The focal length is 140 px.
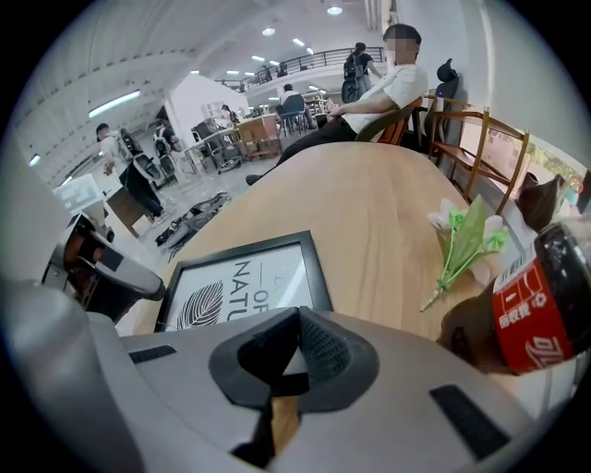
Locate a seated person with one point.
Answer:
(399, 87)

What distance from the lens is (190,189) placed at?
2.30 metres

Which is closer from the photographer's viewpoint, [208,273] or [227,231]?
[208,273]

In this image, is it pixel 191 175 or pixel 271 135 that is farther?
pixel 191 175

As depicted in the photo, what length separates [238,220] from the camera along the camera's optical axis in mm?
236

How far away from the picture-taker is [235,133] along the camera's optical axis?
8.522 feet

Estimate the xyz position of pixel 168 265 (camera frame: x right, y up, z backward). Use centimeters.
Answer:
(-21.9, -4.8, -18.5)

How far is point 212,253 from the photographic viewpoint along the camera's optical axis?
0.596 feet

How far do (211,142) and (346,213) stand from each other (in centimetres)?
407.9

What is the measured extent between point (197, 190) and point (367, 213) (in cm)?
279.8

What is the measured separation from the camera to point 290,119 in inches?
94.65

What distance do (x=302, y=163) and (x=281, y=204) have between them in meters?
0.23

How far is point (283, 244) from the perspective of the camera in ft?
0.56

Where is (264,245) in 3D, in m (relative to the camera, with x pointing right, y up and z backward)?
(-0.043, -0.010, -0.176)

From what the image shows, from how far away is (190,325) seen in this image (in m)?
0.11

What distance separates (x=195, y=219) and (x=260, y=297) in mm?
1242

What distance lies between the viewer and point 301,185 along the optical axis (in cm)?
29.2

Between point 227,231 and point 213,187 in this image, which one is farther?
point 213,187
